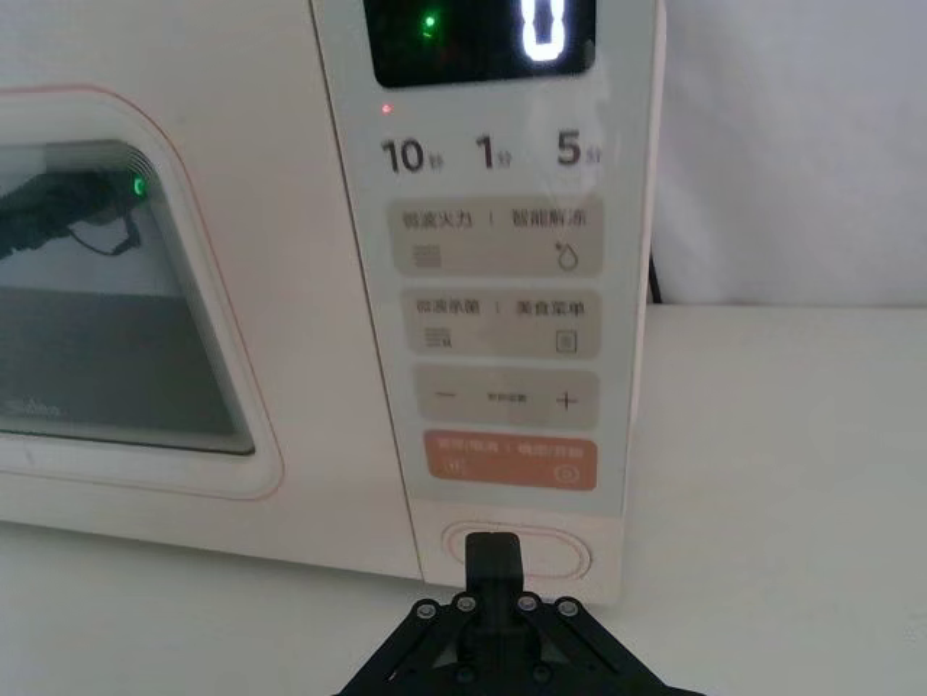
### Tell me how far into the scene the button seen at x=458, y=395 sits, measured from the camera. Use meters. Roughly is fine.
0.18 m

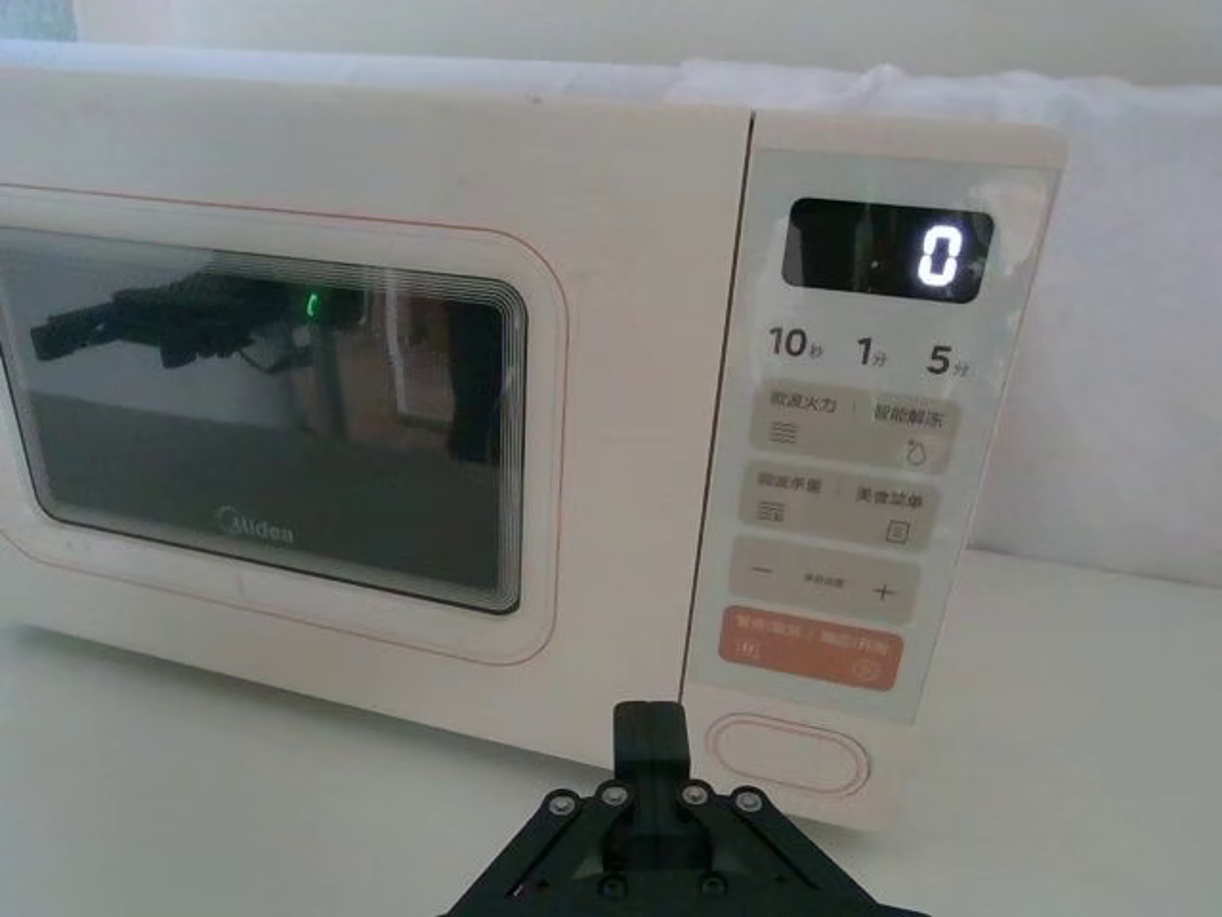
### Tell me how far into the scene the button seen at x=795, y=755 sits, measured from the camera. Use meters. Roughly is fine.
0.27 m

